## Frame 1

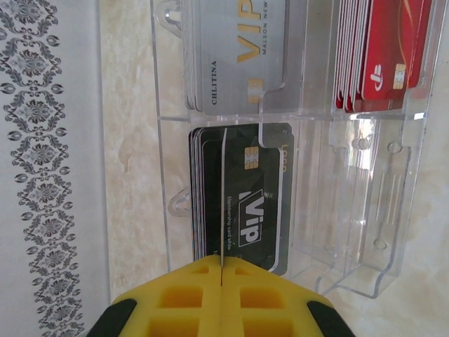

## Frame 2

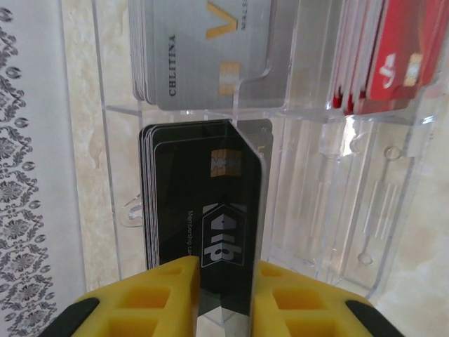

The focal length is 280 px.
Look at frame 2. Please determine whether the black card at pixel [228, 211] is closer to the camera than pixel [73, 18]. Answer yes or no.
Yes

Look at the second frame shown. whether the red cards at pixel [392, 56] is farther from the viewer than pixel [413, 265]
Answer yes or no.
No

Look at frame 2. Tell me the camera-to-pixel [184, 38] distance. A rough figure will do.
82 mm

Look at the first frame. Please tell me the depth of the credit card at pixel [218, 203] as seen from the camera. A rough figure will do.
133 mm

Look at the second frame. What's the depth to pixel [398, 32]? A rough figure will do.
84 mm

